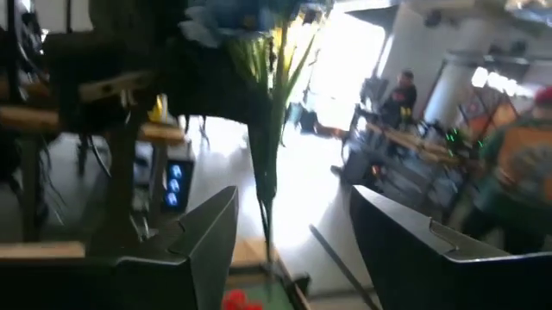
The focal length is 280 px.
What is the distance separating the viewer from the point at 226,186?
2.932m

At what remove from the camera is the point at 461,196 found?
319.7cm

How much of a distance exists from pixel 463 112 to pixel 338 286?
10.920 ft

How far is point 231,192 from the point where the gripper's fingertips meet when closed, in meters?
0.029

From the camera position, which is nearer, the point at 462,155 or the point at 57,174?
the point at 57,174

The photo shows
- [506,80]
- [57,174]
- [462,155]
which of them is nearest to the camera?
[57,174]

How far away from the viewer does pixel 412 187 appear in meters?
3.257

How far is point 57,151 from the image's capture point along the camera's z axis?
8.279 feet

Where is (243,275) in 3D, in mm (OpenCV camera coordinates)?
(-73, 293, 659)

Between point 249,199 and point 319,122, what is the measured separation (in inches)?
97.77

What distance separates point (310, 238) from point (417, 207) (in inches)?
60.15

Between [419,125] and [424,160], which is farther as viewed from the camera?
[419,125]

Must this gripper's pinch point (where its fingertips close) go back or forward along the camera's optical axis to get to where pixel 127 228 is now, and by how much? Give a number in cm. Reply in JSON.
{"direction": "forward", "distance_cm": 36.3}

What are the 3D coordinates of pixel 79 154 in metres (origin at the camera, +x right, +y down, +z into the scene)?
(-1.803, 0.027, 2.558)

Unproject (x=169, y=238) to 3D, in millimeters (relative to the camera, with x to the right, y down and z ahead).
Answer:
(-25, 20, 65)

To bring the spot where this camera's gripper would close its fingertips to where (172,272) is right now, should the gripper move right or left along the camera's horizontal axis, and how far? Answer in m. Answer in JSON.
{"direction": "left", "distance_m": 0.029}

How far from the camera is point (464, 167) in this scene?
309.5cm

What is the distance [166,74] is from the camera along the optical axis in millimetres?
187

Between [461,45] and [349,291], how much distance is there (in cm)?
384.2

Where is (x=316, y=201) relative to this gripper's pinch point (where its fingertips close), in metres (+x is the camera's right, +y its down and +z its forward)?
(0.453, 0.541, 2.998)

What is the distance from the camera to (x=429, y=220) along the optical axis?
0.238 ft

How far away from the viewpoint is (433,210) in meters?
3.259

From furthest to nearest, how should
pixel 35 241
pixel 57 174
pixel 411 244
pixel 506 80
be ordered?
pixel 506 80 > pixel 57 174 > pixel 35 241 > pixel 411 244

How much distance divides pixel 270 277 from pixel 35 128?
1.266m

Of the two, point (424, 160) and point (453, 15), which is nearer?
point (424, 160)

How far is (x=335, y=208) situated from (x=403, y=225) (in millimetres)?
3122

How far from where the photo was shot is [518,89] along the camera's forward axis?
3.706 m
